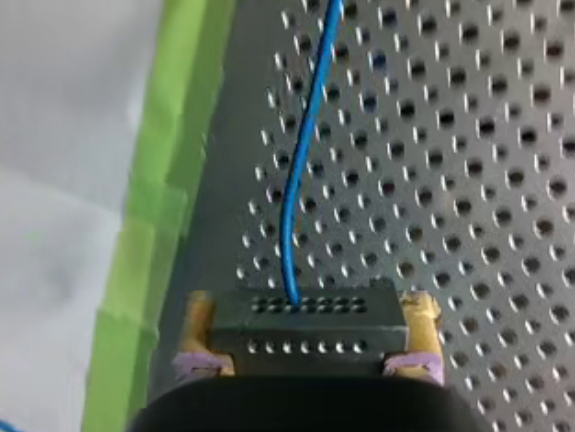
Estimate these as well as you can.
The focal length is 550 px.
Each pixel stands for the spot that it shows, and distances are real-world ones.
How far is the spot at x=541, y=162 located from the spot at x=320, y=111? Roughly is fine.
Estimated: 4 in.
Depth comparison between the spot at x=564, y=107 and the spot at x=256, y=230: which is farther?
The spot at x=256, y=230 is deeper.
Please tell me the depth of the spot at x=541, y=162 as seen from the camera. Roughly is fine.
Maybe 10 in.
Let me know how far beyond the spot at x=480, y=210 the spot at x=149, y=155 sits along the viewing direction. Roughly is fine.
Looks like 2 in.
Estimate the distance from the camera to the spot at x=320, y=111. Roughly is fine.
Its depth is about 11 in.
